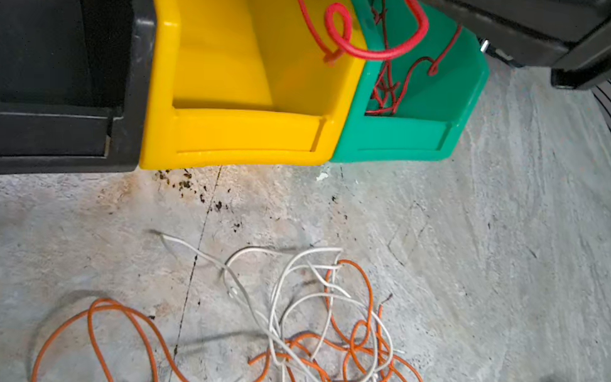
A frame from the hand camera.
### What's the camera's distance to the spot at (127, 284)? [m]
It's 0.197m away.

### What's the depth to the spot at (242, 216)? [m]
Around 0.250m.

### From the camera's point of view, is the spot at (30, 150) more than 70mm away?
yes

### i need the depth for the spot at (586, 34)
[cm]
Estimated at 14.4cm.

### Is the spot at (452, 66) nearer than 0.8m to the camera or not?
yes

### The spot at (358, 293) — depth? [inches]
Its depth is about 11.3in.

